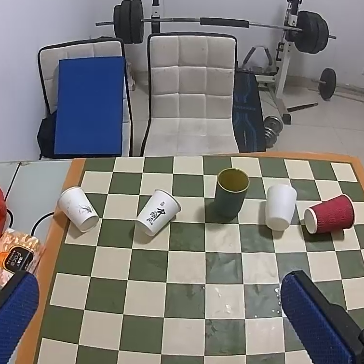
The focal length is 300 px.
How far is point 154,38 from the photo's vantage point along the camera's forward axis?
1.163m

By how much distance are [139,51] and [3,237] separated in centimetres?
208.3

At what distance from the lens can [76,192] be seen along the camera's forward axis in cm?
63.6

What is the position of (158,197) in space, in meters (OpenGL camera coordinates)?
(-0.052, -0.033, -0.635)

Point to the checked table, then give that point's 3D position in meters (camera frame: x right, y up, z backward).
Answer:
(345, 264), at (0.388, -0.192, -0.599)

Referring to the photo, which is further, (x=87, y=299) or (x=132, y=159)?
(x=132, y=159)

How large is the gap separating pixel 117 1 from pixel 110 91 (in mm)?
1254

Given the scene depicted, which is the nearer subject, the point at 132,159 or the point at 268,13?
the point at 132,159

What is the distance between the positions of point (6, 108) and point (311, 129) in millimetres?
2055

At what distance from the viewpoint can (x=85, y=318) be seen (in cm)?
50.9

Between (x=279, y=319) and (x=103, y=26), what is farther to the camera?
(x=103, y=26)

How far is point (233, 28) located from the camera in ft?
7.004

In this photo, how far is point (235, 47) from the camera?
3.905 ft

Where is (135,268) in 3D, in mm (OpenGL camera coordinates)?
(-94, -180, -589)

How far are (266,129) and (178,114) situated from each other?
2.555 ft

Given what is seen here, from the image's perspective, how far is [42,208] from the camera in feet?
2.241

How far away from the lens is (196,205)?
2.305 feet

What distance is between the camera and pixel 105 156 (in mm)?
1188
